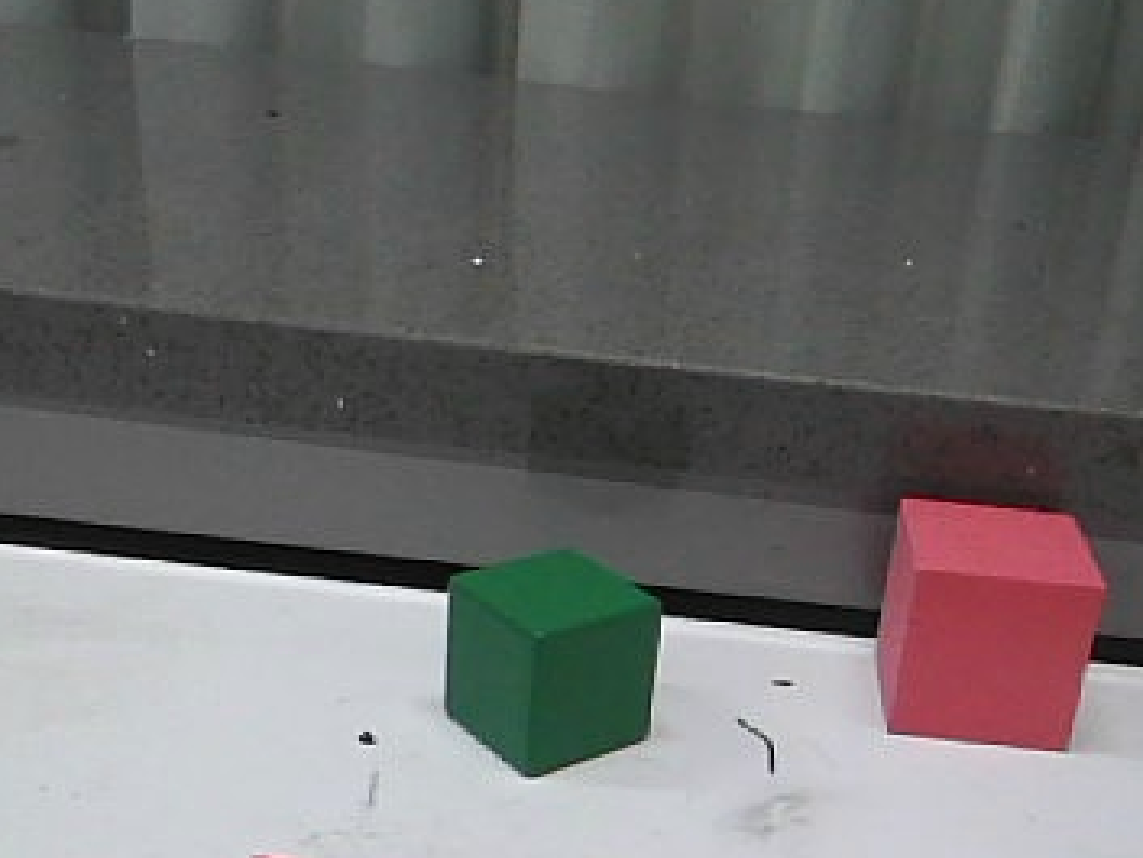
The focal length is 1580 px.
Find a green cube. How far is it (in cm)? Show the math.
Location: (552, 632)
Edge pixels: (553, 552), (553, 768)
Size in the image = 768 - 552 = 216 px
Physical size: about 6.9 cm
Depth = focal length * physical size / size in the image = 1580 * 6.9 / 216 = 50.5 cm
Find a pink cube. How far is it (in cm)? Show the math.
Location: (998, 590)
Edge pixels: (978, 738), (1004, 510)
Size in the image = sqrt((1004 - 978)^2 + (738 - 510)^2) = 229 px
Physical size: about 7.9 cm
Depth = focal length * physical size / size in the image = 1580 * 7.9 / 229 = 54.5 cm
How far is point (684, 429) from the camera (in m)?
0.558
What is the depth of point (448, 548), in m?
0.590
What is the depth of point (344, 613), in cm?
56.5
